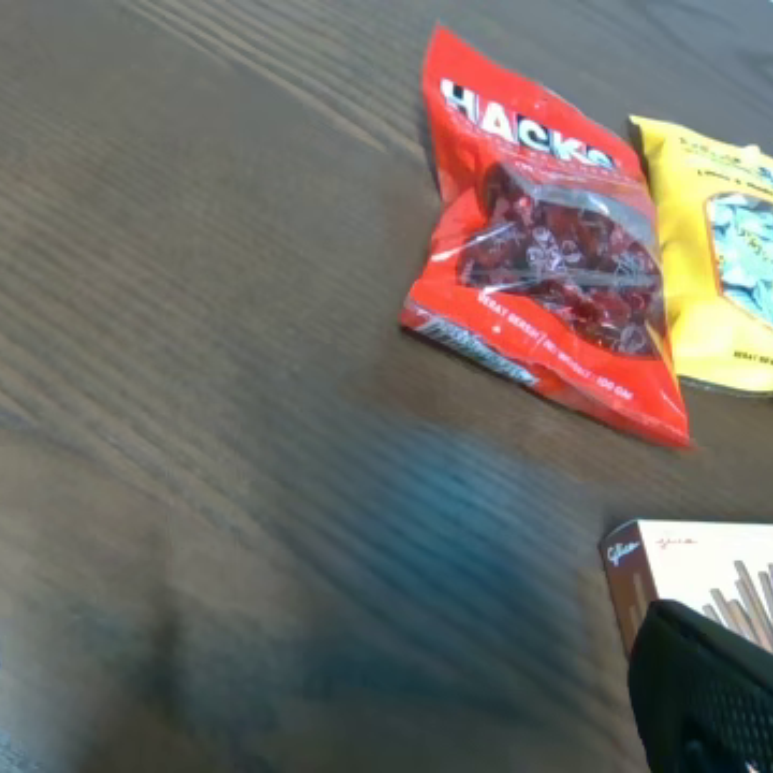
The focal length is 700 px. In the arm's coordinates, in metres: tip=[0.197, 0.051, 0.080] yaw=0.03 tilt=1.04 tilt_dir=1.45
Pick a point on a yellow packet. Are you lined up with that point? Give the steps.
Yellow packet: at (767, 293)
Where the gripper would land if lowered vertically: (212, 717)
Error right in the picture ~ 0.200 m
Error up in the picture ~ 0.152 m
Picture right, in the arm's axes = (cos(yaw), sin(yaw)) = (cos(0.03), sin(0.03)) = (1.000, 0.030)
Picture up, in the arm's axes = (-sin(yaw), cos(yaw)) = (-0.030, 1.000)
Move = error right * picture right + error up * picture up = 0.200 * (1.000, 0.030) + 0.152 * (-0.030, 1.000) = (0.195, 0.158) m
New position = tip + move = (0.197, 0.051) + (0.195, 0.158) = (0.392, 0.209) m
Distance to move = sqrt(0.195**2 + 0.158**2) = 0.251 m
Lined up (within 0.02 m)? 0.251 >= 0.02, so no
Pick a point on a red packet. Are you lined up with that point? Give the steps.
Red packet: at (533, 293)
Where the gripper would land if lowered vertically: (212, 717)
Error right in the picture ~ 0.091 m
Error up in the picture ~ 0.124 m
Picture right, in the arm's axes = (cos(yaw), sin(yaw)) = (cos(0.03), sin(0.03)) = (1.000, 0.030)
Picture up, in the arm's axes = (-sin(yaw), cos(yaw)) = (-0.030, 1.000)
Move = error right * picture right + error up * picture up = 0.091 * (1.000, 0.030) + 0.124 * (-0.030, 1.000) = (0.087, 0.127) m
New position = tip + move = (0.197, 0.051) + (0.087, 0.127) = (0.284, 0.178) m
Distance to move = sqrt(0.087**2 + 0.127**2) = 0.154 m
Lined up (within 0.02 m)? 0.154 >= 0.02, so no
